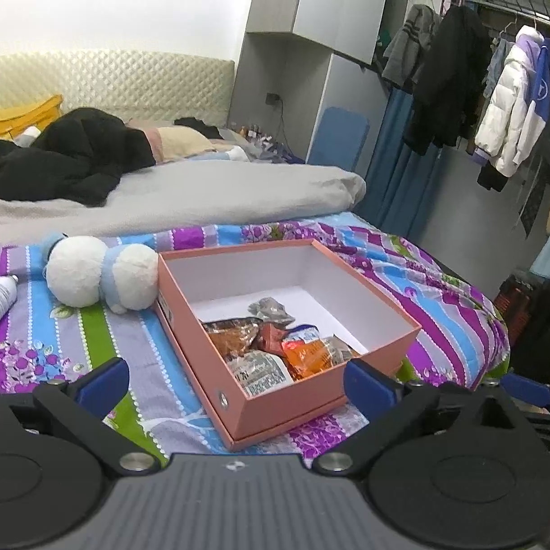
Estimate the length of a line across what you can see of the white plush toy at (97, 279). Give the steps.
Real size ~ 11.0 cm
Edges: (94, 303), (103, 242)
Size in the image = sqrt((103 - 94)**2 + (303 - 242)**2) = 62 px
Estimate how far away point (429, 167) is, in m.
2.098
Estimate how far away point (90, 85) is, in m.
1.535
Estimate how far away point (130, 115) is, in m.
1.754
